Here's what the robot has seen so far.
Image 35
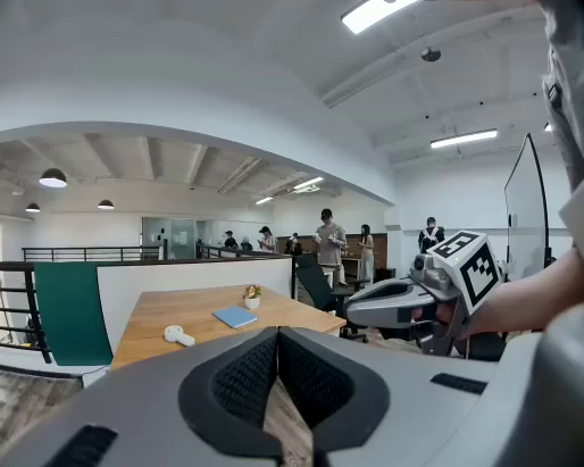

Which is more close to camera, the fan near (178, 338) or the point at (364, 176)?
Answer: the fan near (178, 338)
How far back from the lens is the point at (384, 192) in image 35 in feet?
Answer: 11.7 feet
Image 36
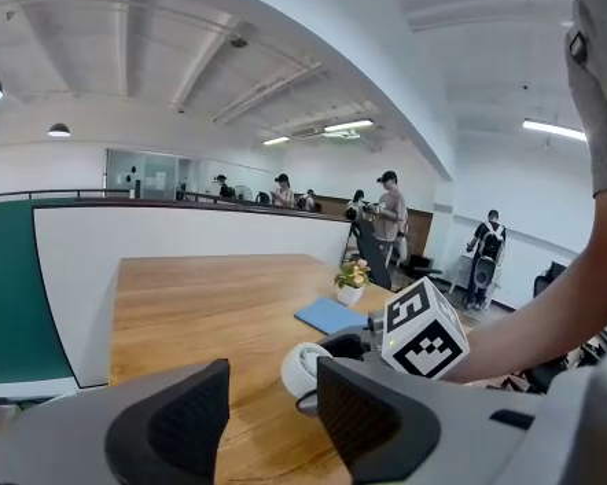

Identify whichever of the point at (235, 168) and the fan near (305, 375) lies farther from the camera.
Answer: the point at (235, 168)
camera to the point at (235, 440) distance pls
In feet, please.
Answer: 0.6 feet
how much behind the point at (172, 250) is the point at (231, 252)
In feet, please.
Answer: 0.7 feet
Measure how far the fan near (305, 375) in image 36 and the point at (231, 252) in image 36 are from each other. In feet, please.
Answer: 2.8 feet
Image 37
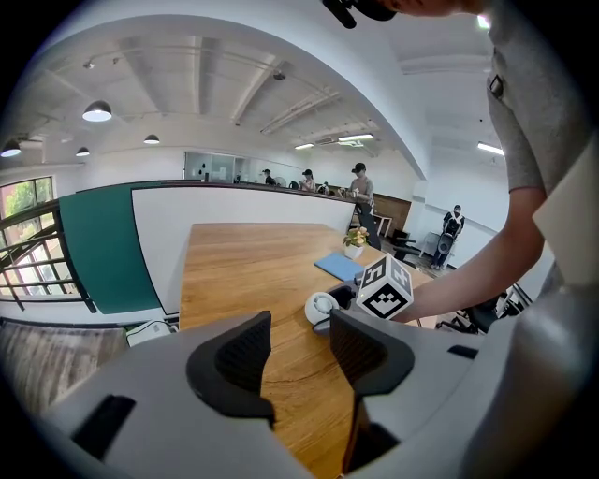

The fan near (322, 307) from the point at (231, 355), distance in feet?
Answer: 0.8 feet
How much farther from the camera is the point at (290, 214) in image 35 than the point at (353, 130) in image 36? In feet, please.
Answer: 8.4 feet
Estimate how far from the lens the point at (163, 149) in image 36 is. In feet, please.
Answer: 15.3 feet
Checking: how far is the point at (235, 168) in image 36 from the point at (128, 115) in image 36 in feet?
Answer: 11.1 feet
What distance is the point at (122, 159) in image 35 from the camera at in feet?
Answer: 11.2 feet
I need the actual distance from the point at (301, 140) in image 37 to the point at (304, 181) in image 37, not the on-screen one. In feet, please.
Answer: 10.5 feet
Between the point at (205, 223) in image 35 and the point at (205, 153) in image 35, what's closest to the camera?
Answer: the point at (205, 153) in image 35
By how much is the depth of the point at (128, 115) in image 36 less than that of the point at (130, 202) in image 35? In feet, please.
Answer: 2.3 feet
